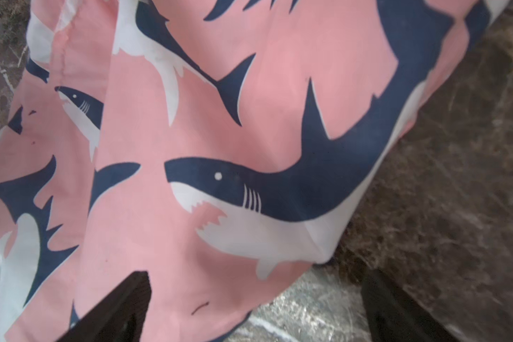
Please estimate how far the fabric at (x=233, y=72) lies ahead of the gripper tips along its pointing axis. 8.2cm
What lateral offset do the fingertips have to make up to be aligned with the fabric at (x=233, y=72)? 1.3cm left
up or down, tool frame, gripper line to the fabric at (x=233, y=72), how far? 6.4cm up
